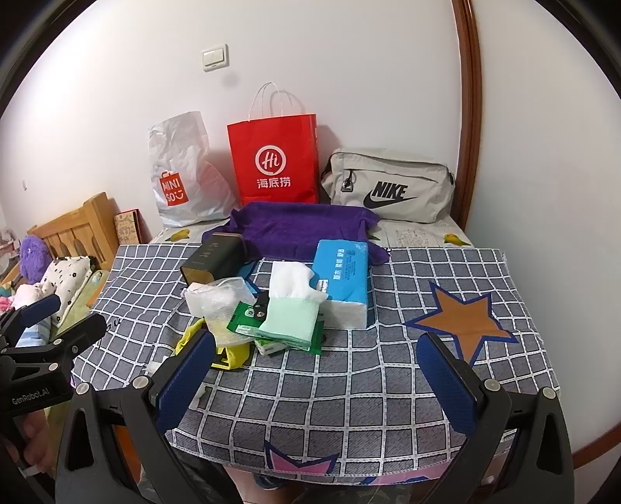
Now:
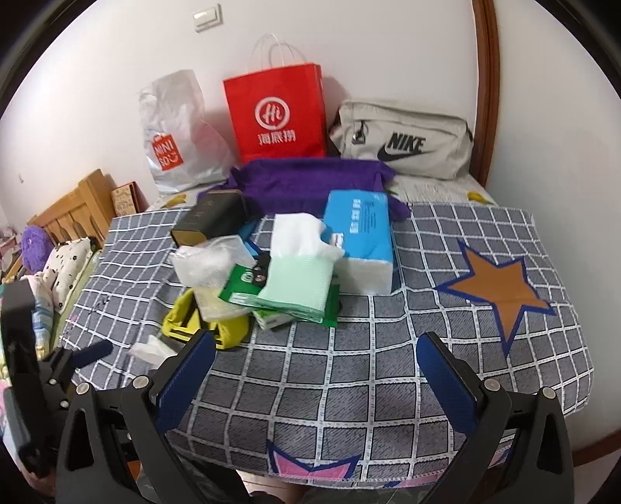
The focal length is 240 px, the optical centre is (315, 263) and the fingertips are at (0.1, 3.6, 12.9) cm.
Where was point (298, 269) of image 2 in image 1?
[291, 308]
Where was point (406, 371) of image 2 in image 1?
[375, 388]
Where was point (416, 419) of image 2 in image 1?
[383, 426]
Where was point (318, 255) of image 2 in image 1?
[306, 297]
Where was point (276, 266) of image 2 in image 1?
[274, 305]
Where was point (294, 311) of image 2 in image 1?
[287, 341]
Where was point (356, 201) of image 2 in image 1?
[340, 251]
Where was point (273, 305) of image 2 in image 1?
[271, 336]
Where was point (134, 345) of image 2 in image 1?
[147, 364]
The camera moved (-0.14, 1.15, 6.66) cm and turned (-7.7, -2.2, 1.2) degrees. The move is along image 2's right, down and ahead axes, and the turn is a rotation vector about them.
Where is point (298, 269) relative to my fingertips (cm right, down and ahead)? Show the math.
Match in image 1: (291, 308)
Lens distortion: small
With the camera's turn undone = (291, 308) rotated by (7.7, 2.2, -1.2) degrees = (301, 276)
Parallax in y = 276 − 269 = 7 px, too small to triangulate
Depth ≈ 24.2 cm
Right of the camera = (x − centre x) × depth / focal length = (298 − 315) × 24.2 / 240 = -1.7 cm
Down from the camera = (y − centre y) × depth / focal length = (269 − 263) × 24.2 / 240 = 0.6 cm
Offset = (right, down, depth) − fingertips = (-1.7, 0.6, 24.2) − (0.1, 3.6, 12.9) = (-1.8, -3.0, 11.3) cm
Between the fingers? no
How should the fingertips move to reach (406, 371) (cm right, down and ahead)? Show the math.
Match in image 1: (375, 388)
Lens distortion: too large to triangulate
Depth ≈ 18.8 cm
Right of the camera ≈ 8.2 cm
Down from the camera ≈ 9.6 cm
Offset = (right, down, depth) − fingertips = (8.2, 9.6, 18.8) − (0.1, 3.6, 12.9) = (8.1, 6.0, 5.9) cm
Between the fingers? no
